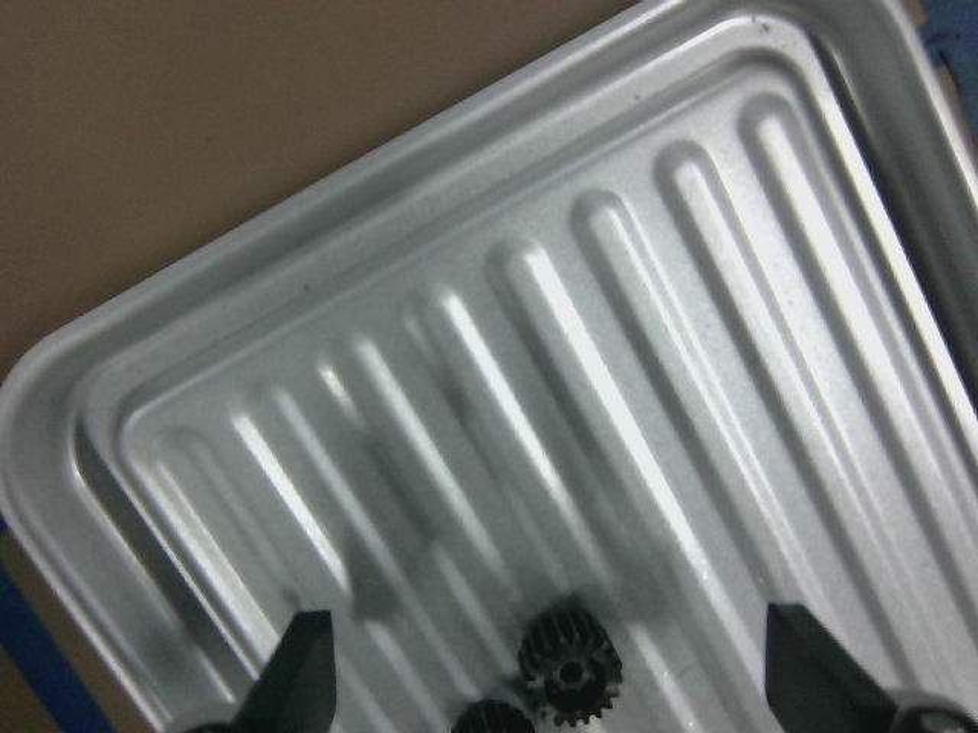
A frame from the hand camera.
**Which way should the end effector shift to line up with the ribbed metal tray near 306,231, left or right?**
left

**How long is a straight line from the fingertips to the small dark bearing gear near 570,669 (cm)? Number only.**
1.1

